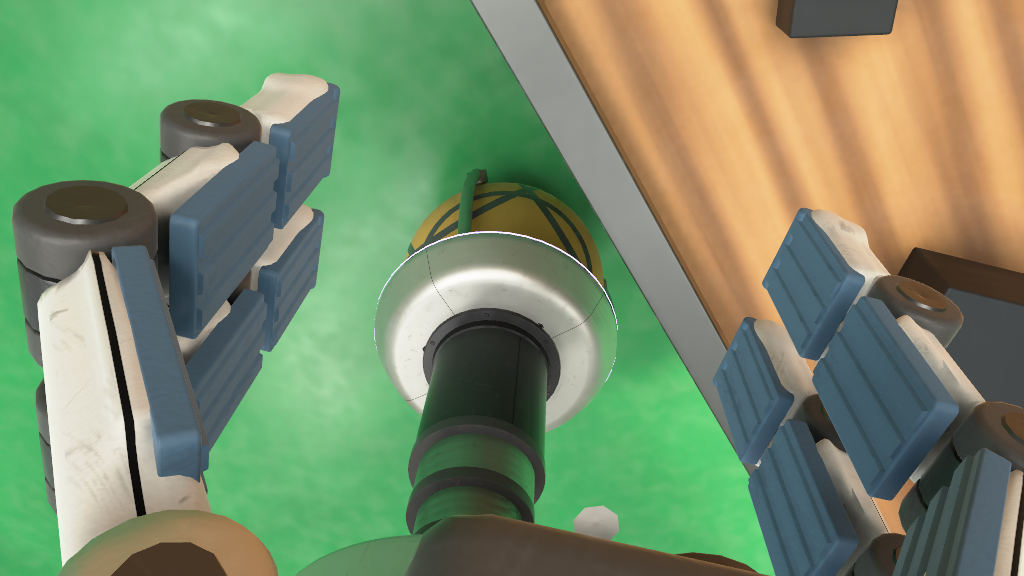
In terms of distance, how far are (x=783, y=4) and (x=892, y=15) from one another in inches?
2.02

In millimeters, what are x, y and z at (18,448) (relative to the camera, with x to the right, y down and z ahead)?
(-1193, 388, 1774)

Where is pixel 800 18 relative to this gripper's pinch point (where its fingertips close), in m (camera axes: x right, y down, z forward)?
(0.136, -0.130, 0.212)

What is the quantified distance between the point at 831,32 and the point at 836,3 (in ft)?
0.045

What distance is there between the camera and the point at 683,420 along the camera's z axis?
5.255ft

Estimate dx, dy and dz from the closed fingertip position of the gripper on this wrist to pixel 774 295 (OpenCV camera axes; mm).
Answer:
(48, 5, 2)

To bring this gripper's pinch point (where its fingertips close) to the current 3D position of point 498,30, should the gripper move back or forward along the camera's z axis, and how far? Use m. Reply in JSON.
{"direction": "forward", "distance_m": 0.228}

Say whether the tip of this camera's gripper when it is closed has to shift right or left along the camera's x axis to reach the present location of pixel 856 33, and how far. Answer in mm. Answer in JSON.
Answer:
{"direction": "right", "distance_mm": 164}

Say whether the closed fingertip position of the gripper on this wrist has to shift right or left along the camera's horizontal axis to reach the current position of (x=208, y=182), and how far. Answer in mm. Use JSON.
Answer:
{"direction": "left", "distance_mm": 48}

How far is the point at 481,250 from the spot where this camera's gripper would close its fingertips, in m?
0.846

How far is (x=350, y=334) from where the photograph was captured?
1535 millimetres

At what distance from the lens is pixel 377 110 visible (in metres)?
1.279

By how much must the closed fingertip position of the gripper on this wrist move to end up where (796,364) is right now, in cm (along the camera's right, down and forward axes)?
(5.2, 1.9, 0.2)

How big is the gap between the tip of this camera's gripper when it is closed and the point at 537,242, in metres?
0.863

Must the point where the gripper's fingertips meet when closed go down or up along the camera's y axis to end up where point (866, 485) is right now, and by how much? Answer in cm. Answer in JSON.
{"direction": "down", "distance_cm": 3.3}

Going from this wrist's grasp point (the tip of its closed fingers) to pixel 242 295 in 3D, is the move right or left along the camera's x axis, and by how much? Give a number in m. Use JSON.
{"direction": "left", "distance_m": 0.053}

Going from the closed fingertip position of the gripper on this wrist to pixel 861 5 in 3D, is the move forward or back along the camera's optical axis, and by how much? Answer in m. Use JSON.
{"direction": "forward", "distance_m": 0.207}

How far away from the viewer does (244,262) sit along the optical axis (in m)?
0.111

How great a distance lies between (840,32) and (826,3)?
0.017 meters

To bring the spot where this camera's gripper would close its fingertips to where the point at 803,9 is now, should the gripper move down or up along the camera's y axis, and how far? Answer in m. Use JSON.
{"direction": "up", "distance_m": 0.133}
